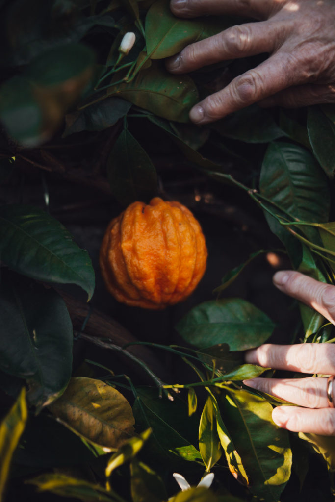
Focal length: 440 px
To grasp the glossy dark green leaf at (294, 190), the gripper must open about 4.9 cm.
A ruler laid along the sunlit leaf at (226, 324) would read about 7.3 cm.
Measured across, the sunlit leaf at (226, 324) comes to 3.8 cm.
The scene depth at the glossy dark green leaf at (294, 190) is 32.8 cm.
The orange citrus fruit is approximately 7.9 cm in width.
The overall length of the glossy dark green leaf at (294, 190) works out to 9.3 cm.
Of the yellow-green leaf at (95, 413) and the sunlit leaf at (226, 324), nearest the camera position is the yellow-green leaf.
